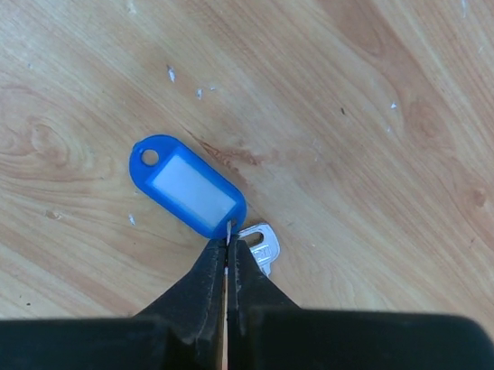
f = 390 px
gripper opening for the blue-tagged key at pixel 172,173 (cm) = 2.1
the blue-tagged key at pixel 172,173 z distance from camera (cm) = 13.3
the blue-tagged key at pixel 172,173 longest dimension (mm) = 49
